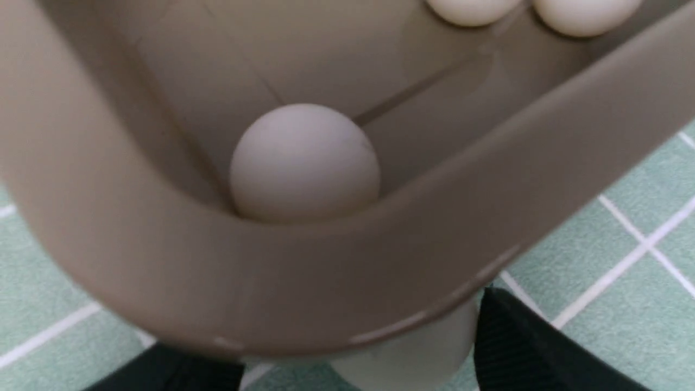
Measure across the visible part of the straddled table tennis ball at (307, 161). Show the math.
Real span ~ 3.8 cm
Edges: (230, 170), (375, 155)
Apparent span = sqrt((375 - 230)**2 + (170 - 155)**2) = 146 px
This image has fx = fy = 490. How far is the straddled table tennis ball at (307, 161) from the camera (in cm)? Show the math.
Distance from the camera = focal length * real span / apparent span = 490 * 3.8 / 146 = 12.8 cm
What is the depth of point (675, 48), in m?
0.078
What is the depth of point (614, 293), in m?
0.156
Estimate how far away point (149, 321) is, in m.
0.051
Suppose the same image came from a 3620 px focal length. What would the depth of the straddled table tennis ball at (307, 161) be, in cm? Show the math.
Distance from the camera = focal length * real span / apparent span = 3620 * 3.8 / 146 = 94.2 cm
